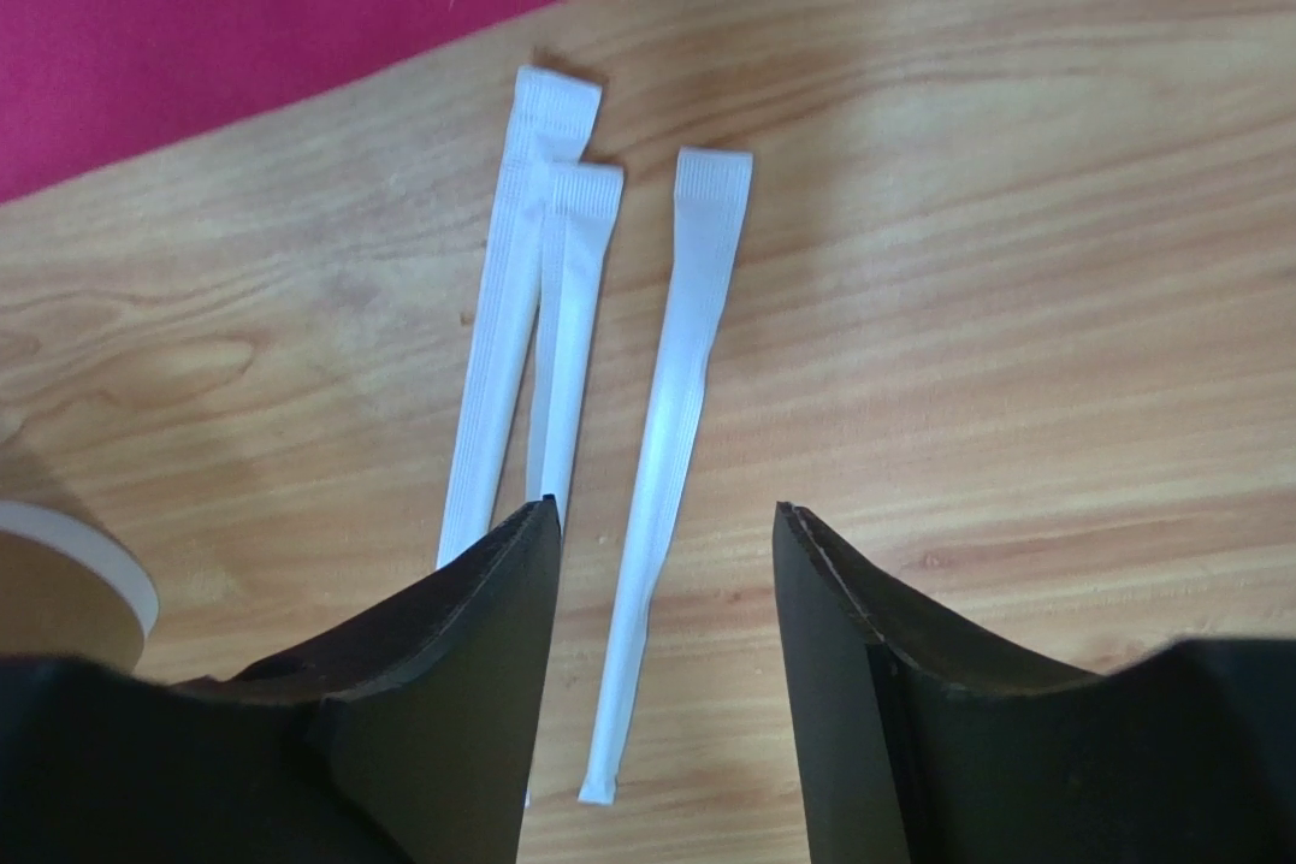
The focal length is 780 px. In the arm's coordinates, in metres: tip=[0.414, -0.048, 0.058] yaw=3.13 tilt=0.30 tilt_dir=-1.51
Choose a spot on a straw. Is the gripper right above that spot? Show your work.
Straw: at (685, 360)
Where the gripper would land: (668, 412)
Error right in the image ~ 0.004 m
Error up in the image ~ 0.014 m
Image right, in the arm's axes = (cos(yaw), sin(yaw)) = (cos(3.13), sin(3.13)) = (-1.000, 0.012)
Image up, in the arm's axes = (-sin(yaw), cos(yaw)) = (-0.012, -1.000)
Move = error right * image right + error up * image up = 0.004 * (-1.000, 0.012) + 0.014 * (-0.012, -1.000) = (-0.004, -0.014) m
Goal = tip + move = (0.414, -0.048) + (-0.004, -0.014) = (0.410, -0.062) m
Length of the move = sqrt((-0.004)**2 + (-0.014)**2) = 0.015 m
Lined up (within 0.02 m)? 0.015 < 0.02, so yes
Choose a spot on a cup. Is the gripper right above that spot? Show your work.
Cup: at (19, 581)
Where the gripper would land: (668, 412)
Error right in the image ~ -0.170 m
Error up in the image ~ -0.046 m
Image right, in the arm's axes = (cos(yaw), sin(yaw)) = (cos(3.13), sin(3.13)) = (-1.000, 0.012)
Image up, in the arm's axes = (-sin(yaw), cos(yaw)) = (-0.012, -1.000)
Move = error right * image right + error up * image up = -0.170 * (-1.000, 0.012) + (-0.046) * (-0.012, -1.000) = (0.171, 0.044) m
Goal = tip + move = (0.414, -0.048) + (0.171, 0.044) = (0.585, -0.004) m
Length of the move = sqrt(0.171**2 + 0.044**2) = 0.177 m
Lined up (within 0.02 m)? 0.177 >= 0.02, so no
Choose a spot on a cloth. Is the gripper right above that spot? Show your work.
Cloth: at (122, 72)
Where the gripper would land: (668, 412)
Error right in the image ~ -0.094 m
Error up in the image ~ 0.076 m
Image right, in the arm's axes = (cos(yaw), sin(yaw)) = (cos(3.13), sin(3.13)) = (-1.000, 0.012)
Image up, in the arm's axes = (-sin(yaw), cos(yaw)) = (-0.012, -1.000)
Move = error right * image right + error up * image up = -0.094 * (-1.000, 0.012) + 0.076 * (-0.012, -1.000) = (0.093, -0.077) m
Goal = tip + move = (0.414, -0.048) + (0.093, -0.077) = (0.507, -0.125) m
Length of the move = sqrt(0.093**2 + (-0.077)**2) = 0.121 m
Lined up (within 0.02 m)? 0.121 >= 0.02, so no
